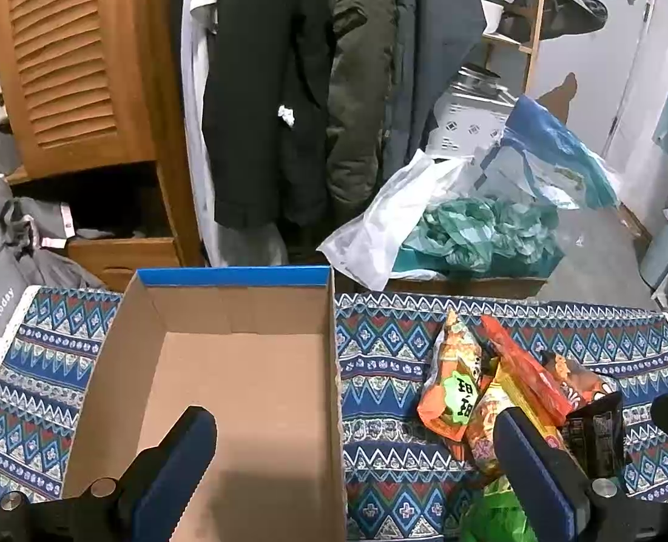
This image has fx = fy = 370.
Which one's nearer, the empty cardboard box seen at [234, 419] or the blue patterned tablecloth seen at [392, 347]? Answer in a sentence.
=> Depth-wise, of the empty cardboard box seen at [234, 419] and the blue patterned tablecloth seen at [392, 347], the nearer is the empty cardboard box.
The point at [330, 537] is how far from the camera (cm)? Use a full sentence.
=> The camera's distance to the point at [330, 537] comes out to 28.1 centimeters.
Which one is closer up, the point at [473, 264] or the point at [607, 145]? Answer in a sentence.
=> Checking the point at [473, 264] against the point at [607, 145], the one with less depth is the point at [473, 264].
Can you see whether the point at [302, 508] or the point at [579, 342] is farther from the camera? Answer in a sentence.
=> In this photo, of the point at [302, 508] and the point at [579, 342], the more distant one is the point at [579, 342].
